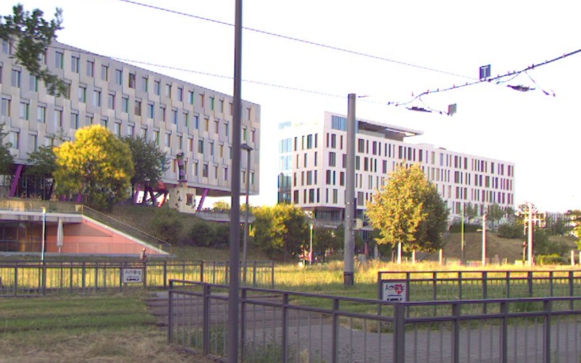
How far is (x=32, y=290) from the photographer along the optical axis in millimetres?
15075

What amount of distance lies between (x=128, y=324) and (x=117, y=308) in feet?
6.72

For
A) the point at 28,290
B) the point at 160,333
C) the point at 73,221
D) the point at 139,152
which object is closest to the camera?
the point at 160,333

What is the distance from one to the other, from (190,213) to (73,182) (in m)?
17.5

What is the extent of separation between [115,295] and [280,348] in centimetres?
832

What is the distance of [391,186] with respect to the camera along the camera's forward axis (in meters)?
64.6

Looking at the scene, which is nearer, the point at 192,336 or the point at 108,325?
the point at 192,336

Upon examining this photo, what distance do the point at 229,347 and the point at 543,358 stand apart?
151 inches

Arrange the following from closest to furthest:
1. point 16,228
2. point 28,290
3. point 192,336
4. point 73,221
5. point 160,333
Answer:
1. point 192,336
2. point 160,333
3. point 28,290
4. point 16,228
5. point 73,221

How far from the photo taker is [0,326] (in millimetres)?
8757

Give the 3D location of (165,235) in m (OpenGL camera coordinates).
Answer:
(-13.06, -5.34, -66.20)

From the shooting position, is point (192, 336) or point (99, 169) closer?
point (192, 336)

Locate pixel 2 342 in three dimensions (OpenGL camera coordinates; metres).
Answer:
(-3.54, -1.92, -7.41)

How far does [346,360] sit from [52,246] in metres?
63.4

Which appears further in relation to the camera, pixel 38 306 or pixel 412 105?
pixel 412 105

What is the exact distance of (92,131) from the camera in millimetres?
67119

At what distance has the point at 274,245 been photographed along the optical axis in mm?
77288

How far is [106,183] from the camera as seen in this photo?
66332mm

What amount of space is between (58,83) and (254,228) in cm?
6734

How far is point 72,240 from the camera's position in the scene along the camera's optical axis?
65.3m

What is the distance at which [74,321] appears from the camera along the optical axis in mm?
9501

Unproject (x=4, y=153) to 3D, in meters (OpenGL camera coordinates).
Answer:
(-30.39, 3.09, -65.30)

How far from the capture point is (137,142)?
77.8 meters
